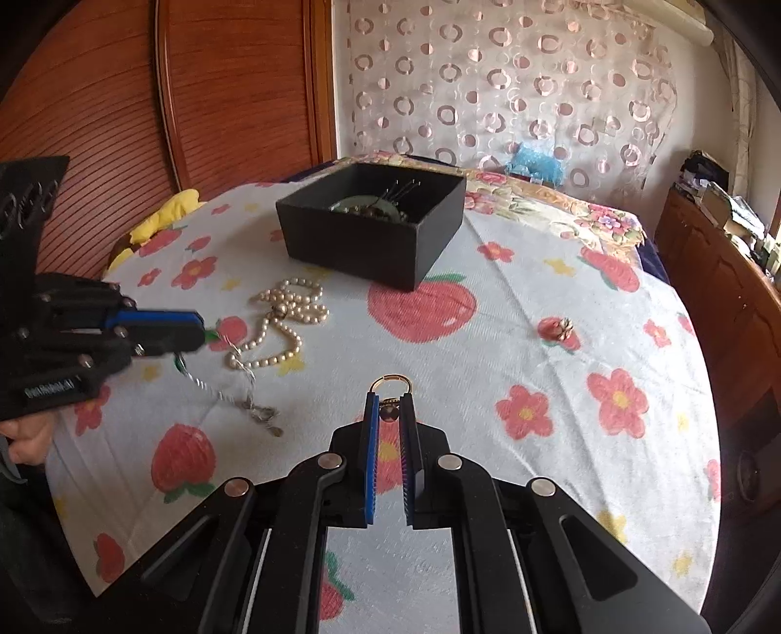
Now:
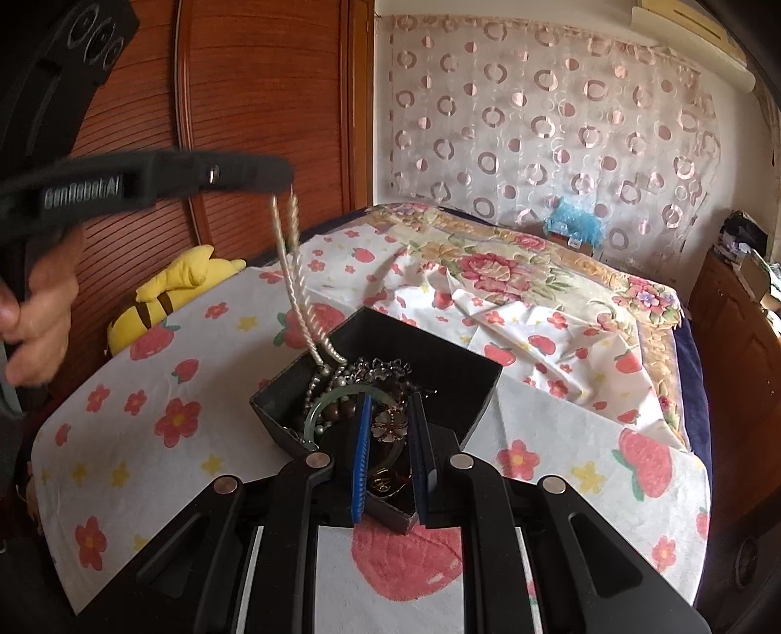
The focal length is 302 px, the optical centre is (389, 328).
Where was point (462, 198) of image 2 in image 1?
[424, 150]
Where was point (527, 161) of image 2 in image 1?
[485, 111]
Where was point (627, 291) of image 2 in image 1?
[589, 216]
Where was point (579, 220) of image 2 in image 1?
[539, 163]
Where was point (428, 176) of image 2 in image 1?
[390, 132]
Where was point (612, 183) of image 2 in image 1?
[569, 127]
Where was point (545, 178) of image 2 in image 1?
[503, 125]
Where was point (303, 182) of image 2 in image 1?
[274, 138]
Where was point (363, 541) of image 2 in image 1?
[378, 300]
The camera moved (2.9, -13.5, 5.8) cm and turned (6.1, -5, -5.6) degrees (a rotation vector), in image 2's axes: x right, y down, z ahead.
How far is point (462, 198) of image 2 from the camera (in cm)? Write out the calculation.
Same point in image 1: (424, 150)
Lens distortion: too large to triangulate
Depth ≈ 190.5 cm
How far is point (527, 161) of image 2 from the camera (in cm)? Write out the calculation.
Same point in image 1: (485, 111)
Lens distortion: too large to triangulate
Depth ≈ 151.6 cm
